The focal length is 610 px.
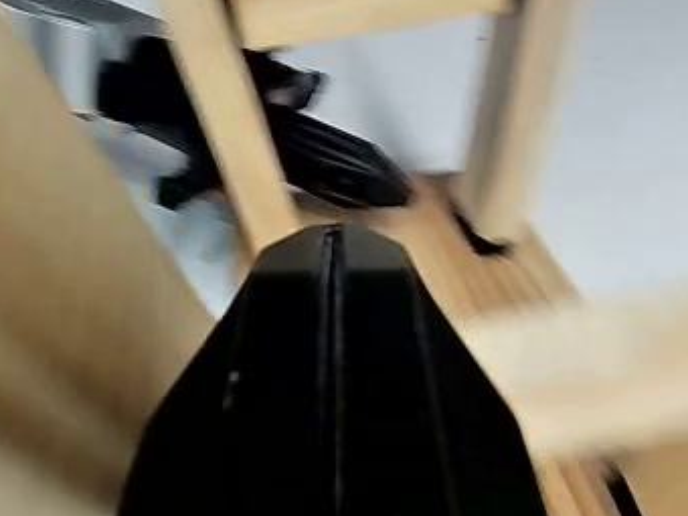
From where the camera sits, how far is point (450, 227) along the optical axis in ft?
0.98

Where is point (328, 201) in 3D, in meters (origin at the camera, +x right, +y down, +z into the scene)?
(-0.007, -0.027, 0.284)

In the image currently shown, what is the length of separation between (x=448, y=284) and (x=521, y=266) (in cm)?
3.6

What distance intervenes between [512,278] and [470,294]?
0.072 ft

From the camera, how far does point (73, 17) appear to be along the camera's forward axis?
0.28 meters

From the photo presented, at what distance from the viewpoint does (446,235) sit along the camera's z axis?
0.973ft

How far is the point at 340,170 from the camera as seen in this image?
263mm

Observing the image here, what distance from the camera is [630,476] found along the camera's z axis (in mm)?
191

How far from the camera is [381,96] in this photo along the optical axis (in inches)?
17.03

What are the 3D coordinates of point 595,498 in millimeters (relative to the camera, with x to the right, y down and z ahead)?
(78, 74, 197)

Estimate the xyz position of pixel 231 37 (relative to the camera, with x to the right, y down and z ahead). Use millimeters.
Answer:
(-32, -63, 170)

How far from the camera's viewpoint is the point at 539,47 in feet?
0.67

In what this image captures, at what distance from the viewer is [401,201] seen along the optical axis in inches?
10.54

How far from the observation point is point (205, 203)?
1.131 ft
